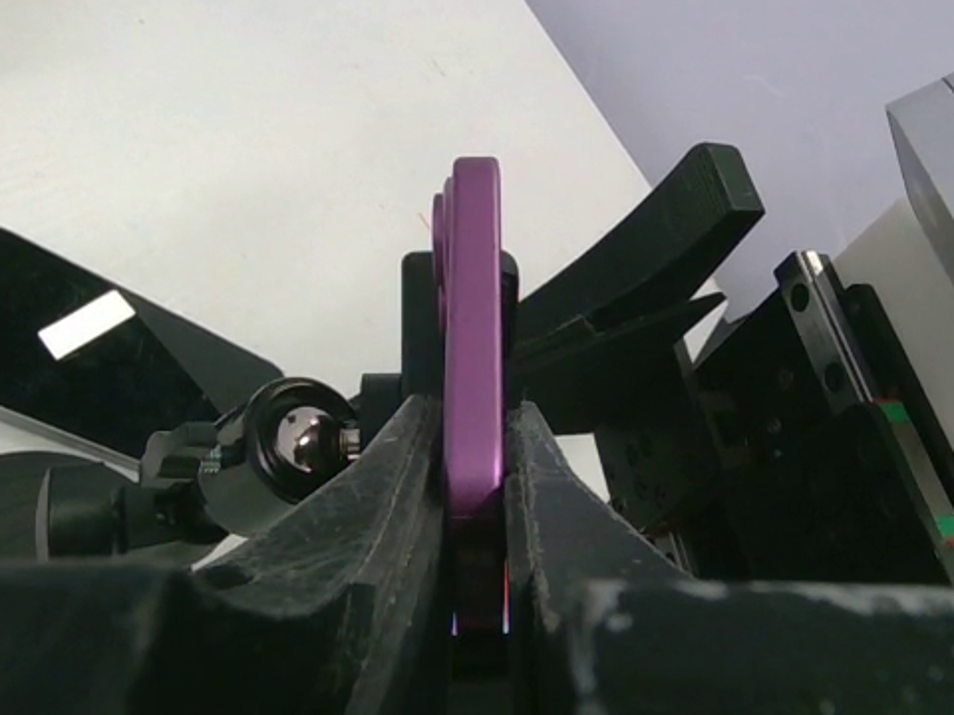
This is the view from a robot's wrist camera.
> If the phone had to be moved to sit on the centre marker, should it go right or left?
Right
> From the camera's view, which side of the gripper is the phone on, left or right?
Left
